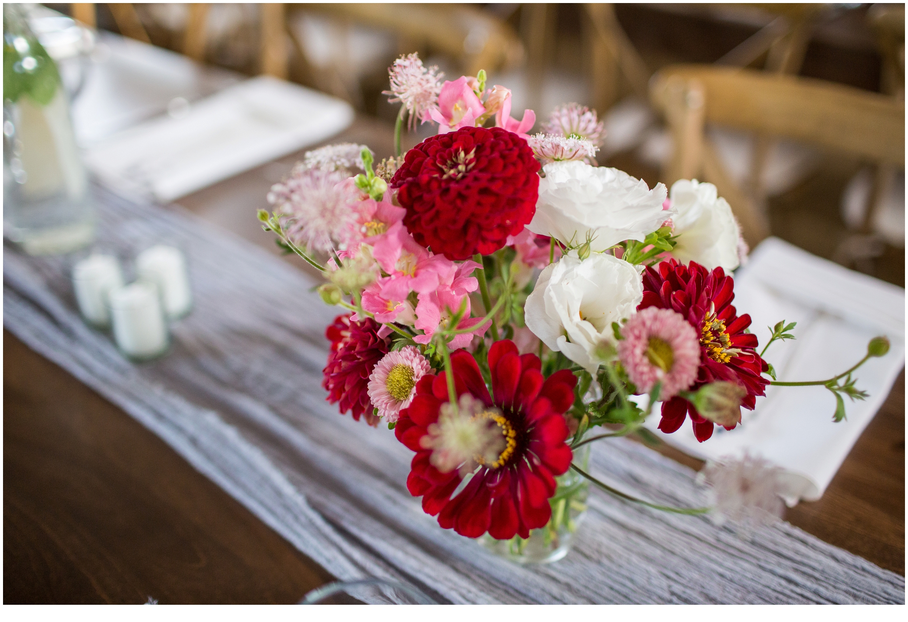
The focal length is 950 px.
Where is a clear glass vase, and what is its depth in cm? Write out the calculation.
Pixel: (556, 527)
Edge pixels: (517, 562), (588, 445)
Size in pixels = √((588 − 517)² + (562 − 445)²) = 137 px
Real size ≈ 8.5 cm
Depth = focal length × real size / size in pixels = 950 × 8.5 / 137 = 58.9 cm
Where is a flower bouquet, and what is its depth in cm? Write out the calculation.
Pixel: (527, 309)
Edge pixels: (309, 154), (776, 490)
Size in pixels = √((776 − 309)² + (490 − 154)²) = 575 px
Real size ≈ 27.4 cm
Depth = focal length × real size / size in pixels = 950 × 27.4 / 575 = 45.3 cm
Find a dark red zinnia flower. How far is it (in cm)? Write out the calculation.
Pixel: (519, 458)
Edge pixels: (470, 536), (515, 346)
Size in pixels = √((515 − 470)² + (536 − 346)²) = 195 px
Real size ≈ 9.3 cm
Depth = focal length × real size / size in pixels = 950 × 9.3 / 195 = 45.3 cm
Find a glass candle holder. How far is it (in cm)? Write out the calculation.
Pixel: (139, 321)
Edge pixels: (130, 283), (149, 359)
Size in pixels = √((149 − 130)² + (359 − 283)²) = 78 px
Real size ≈ 6.0 cm
Depth = focal length × real size / size in pixels = 950 × 6.0 / 78 = 73.1 cm
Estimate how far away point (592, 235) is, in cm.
45.7
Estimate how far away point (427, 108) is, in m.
0.485
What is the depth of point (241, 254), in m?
0.861
